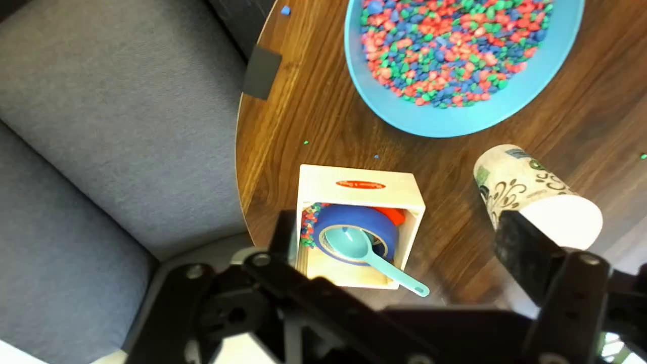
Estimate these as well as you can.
Query: Depth check: is the point at (143,241) in front of the teal scoop located at (395,273) from the camera's point of view? True or false?
Result: false
Query: Say whether the blue tape roll located at (324,223) is located less than 10 inches from the camera that shot this. True or false?
Result: false
Query: In this picture, how far from the camera is the point at (605,186)?
Result: roughly 17.8 inches
Query: Judging by depth only, is the point at (126,316) nearer to the viewer than the point at (467,322)? True or false?
Result: false
Query: Does the point at (290,200) or the point at (189,246) sit farther from the camera?
Result: the point at (189,246)
